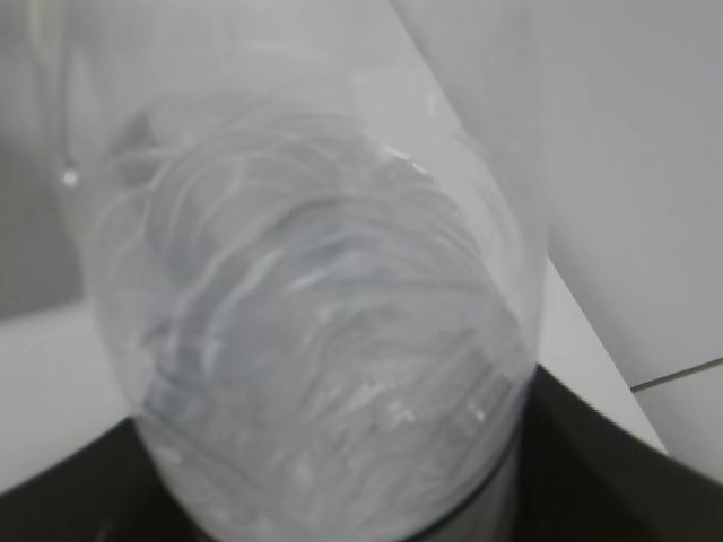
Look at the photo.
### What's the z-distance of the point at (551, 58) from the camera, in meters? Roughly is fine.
0.34 meters

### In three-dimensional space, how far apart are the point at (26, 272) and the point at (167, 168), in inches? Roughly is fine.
3 inches

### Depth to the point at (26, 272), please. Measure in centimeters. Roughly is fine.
19 centimeters

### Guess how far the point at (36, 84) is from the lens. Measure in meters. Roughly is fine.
0.22 meters

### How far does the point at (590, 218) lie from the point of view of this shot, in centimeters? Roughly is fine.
34 centimeters

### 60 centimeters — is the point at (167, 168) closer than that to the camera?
Yes

